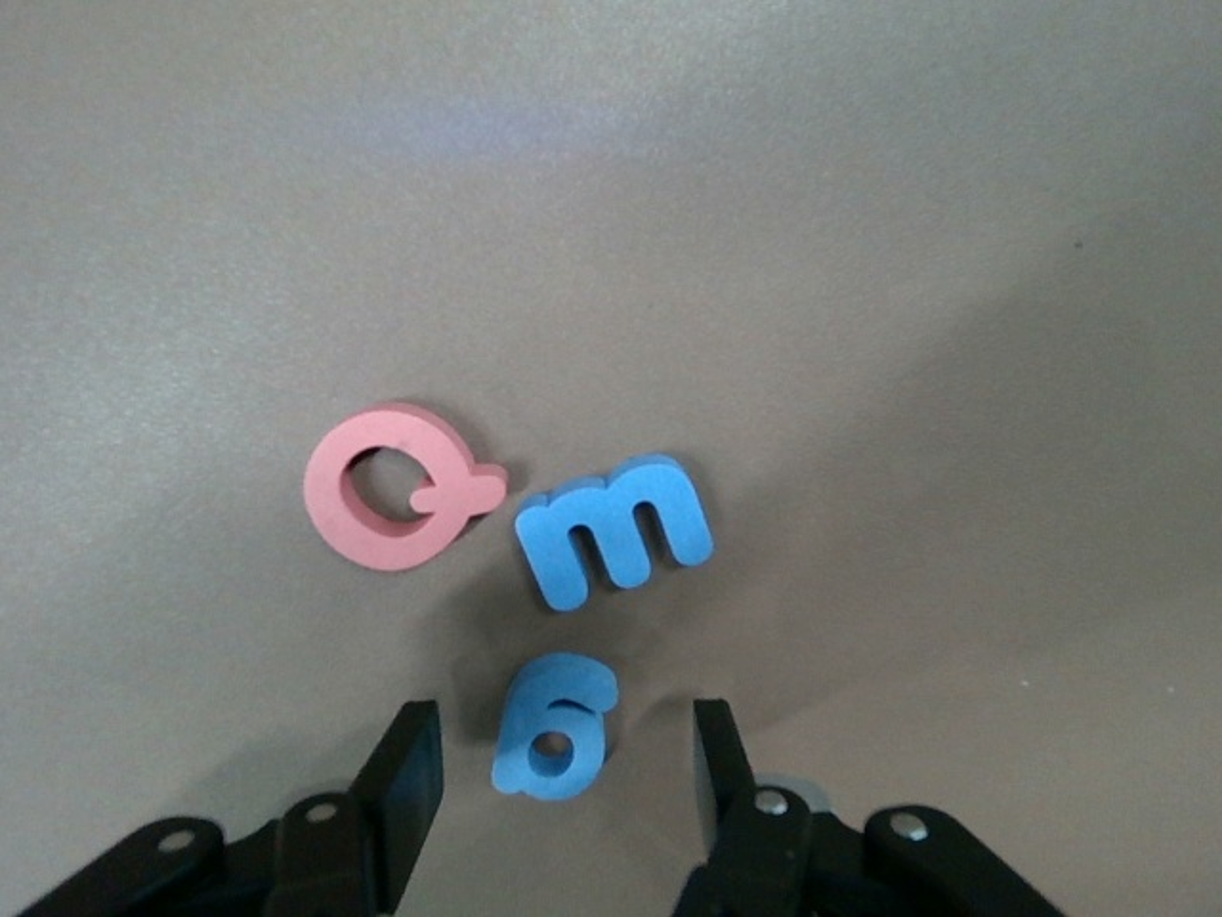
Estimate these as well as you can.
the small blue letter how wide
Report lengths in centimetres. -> roughly 2 cm
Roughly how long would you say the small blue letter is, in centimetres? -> roughly 3 cm
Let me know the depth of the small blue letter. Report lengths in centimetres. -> roughly 16 cm
